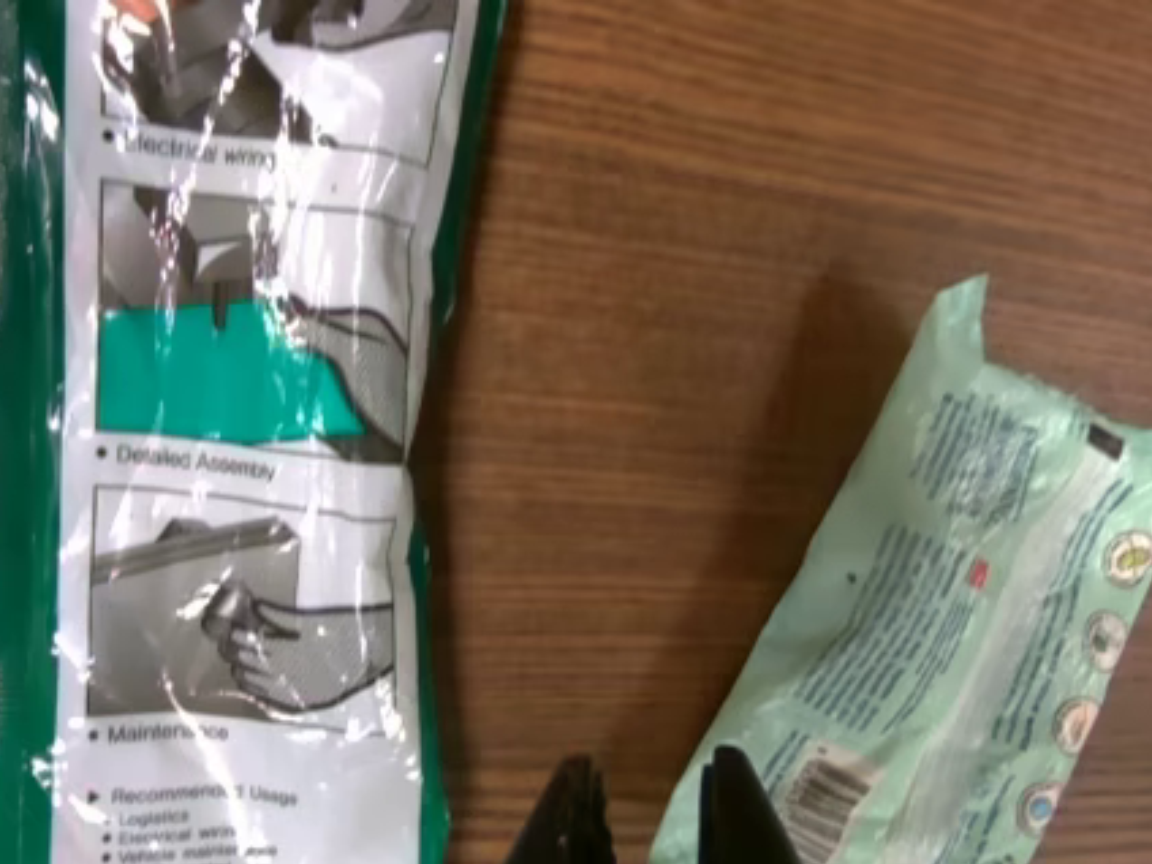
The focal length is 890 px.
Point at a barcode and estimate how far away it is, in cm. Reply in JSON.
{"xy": [827, 792], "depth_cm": 17.2}
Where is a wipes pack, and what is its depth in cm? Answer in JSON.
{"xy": [911, 707], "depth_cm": 17.0}
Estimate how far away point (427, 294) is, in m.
0.14
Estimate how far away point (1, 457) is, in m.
0.14
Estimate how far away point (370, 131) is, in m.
0.13
